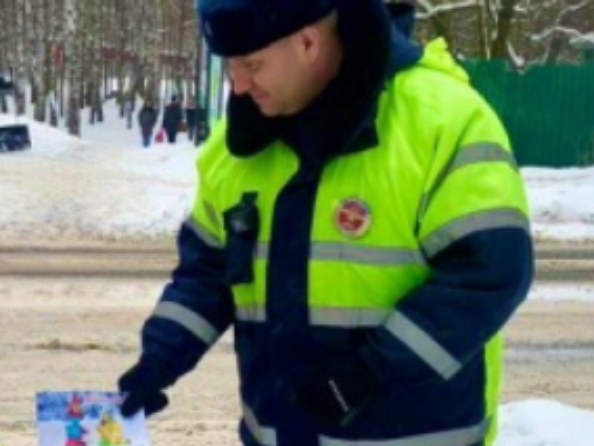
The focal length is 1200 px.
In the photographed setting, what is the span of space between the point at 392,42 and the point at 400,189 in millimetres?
307

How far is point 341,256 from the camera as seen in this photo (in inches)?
90.0

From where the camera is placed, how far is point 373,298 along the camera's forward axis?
89.8 inches

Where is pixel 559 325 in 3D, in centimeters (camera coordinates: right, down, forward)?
(182, 72, 870)

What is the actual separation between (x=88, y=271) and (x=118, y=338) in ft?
9.24

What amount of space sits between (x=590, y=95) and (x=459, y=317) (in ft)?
64.8

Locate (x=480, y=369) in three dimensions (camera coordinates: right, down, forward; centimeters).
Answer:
(35, 28, 239)

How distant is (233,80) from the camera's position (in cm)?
240

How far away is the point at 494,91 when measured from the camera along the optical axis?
21329mm

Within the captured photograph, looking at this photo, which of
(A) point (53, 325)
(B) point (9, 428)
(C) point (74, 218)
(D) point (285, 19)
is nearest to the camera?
(D) point (285, 19)

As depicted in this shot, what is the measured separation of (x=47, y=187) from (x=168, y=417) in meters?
11.1

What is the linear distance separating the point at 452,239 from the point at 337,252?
8.6 inches

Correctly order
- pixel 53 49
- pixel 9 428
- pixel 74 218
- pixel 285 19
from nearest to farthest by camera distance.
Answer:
1. pixel 285 19
2. pixel 9 428
3. pixel 74 218
4. pixel 53 49

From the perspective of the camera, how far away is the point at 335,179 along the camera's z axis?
2.31 m

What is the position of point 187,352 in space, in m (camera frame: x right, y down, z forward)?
(-0.24, 0.29, 2.62)

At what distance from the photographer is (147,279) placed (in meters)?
10.00

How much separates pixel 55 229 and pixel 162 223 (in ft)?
4.29

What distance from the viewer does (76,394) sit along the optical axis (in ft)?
8.88

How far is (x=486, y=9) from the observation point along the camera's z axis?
23094mm

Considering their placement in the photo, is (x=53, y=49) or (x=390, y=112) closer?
(x=390, y=112)

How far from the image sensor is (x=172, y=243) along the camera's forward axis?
499 inches

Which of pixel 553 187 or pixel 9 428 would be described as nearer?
pixel 9 428

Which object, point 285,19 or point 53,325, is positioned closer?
point 285,19
